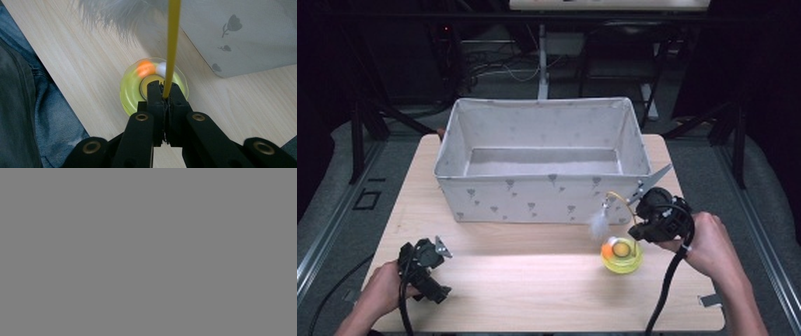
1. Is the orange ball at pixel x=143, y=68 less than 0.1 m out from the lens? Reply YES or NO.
NO
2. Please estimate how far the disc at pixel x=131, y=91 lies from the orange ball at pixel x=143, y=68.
0.030 m
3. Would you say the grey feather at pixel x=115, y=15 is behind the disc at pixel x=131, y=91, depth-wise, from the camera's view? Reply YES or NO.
YES
